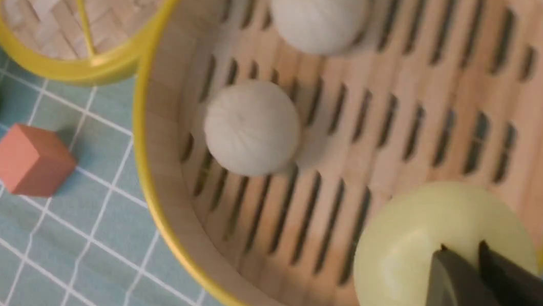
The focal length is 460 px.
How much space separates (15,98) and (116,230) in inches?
6.19

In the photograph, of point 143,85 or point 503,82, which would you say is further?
point 143,85

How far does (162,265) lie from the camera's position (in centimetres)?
32.2

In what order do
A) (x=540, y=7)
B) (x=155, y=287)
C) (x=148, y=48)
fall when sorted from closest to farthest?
(x=540, y=7) → (x=148, y=48) → (x=155, y=287)

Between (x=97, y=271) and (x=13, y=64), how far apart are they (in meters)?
0.200

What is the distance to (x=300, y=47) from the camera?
9.76 inches

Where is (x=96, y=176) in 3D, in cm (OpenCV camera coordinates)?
(-13.3, 1.8, 35.7)

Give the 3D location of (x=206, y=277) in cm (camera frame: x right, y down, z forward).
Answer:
(-3.2, 6.2, 22.9)

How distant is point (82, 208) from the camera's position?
14.05 inches

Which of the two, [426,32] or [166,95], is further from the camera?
[166,95]

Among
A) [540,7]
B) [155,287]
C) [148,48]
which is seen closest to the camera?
[540,7]

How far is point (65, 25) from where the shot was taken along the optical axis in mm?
355

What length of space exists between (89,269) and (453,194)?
0.987 feet

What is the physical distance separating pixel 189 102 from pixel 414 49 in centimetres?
13.3

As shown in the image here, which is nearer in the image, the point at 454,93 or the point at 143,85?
the point at 454,93

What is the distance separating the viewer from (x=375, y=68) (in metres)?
0.255

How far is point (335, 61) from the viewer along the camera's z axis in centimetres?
26.5

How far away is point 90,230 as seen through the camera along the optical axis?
0.350 metres

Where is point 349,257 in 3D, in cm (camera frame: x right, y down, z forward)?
(4.1, 5.5, 24.1)

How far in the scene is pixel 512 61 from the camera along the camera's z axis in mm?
227

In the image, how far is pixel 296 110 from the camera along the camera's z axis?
0.878 ft

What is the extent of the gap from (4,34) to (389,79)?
305 millimetres

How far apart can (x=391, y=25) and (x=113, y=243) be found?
0.241 metres
